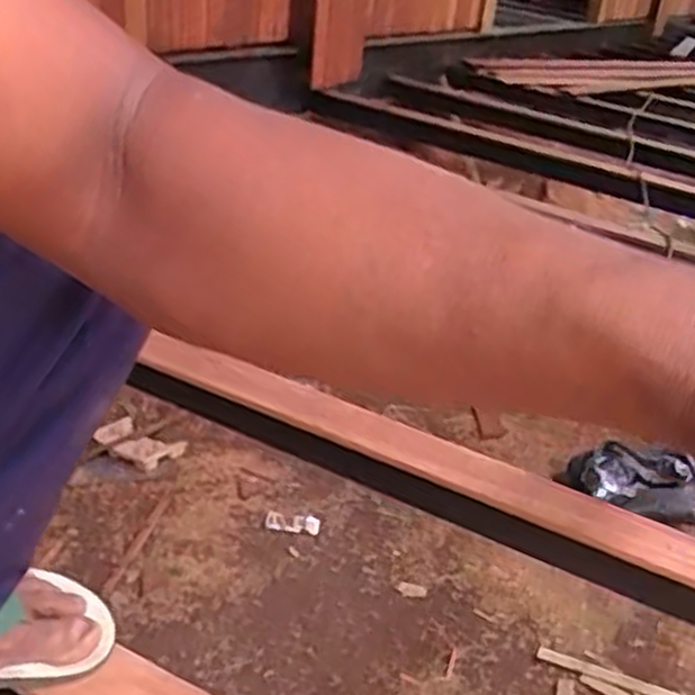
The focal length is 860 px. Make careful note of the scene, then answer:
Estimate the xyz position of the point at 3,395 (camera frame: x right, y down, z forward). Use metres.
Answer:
(-0.172, 0.026, 0.462)

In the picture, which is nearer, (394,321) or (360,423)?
(394,321)

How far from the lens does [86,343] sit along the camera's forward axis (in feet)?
1.554

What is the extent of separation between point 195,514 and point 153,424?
356 mm

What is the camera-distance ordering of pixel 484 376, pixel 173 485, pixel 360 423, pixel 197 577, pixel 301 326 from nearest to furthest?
1. pixel 484 376
2. pixel 301 326
3. pixel 360 423
4. pixel 197 577
5. pixel 173 485

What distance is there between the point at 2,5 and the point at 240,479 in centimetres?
180.6

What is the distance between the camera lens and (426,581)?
1.733 metres

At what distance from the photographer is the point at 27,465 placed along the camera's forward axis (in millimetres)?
511

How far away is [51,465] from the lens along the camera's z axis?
532mm

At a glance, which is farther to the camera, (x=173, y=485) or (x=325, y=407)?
(x=173, y=485)

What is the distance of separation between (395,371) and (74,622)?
1.501 ft

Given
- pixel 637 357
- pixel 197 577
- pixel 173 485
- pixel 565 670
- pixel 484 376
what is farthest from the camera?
pixel 173 485

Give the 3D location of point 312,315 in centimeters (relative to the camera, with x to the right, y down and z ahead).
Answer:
(-1.0, -0.9, 26.1)

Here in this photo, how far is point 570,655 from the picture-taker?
1.552m

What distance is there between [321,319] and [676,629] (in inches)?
62.17

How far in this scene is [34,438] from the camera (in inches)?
19.61

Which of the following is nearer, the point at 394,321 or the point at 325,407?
the point at 394,321

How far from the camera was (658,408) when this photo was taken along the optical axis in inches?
8.02

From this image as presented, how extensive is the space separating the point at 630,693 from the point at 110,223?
148.3 cm

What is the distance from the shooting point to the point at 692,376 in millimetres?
193

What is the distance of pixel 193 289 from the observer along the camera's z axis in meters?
0.284

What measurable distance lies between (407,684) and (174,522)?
0.619m

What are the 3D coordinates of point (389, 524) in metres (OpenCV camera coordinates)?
(0.097, 0.399, 1.901)
